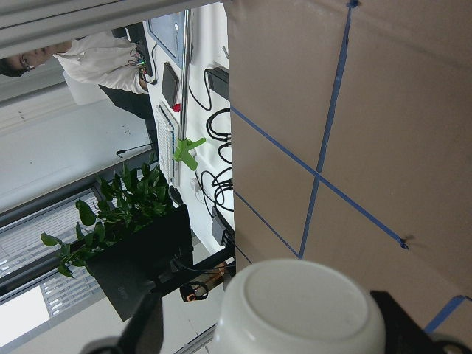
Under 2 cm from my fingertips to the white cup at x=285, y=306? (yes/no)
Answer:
no
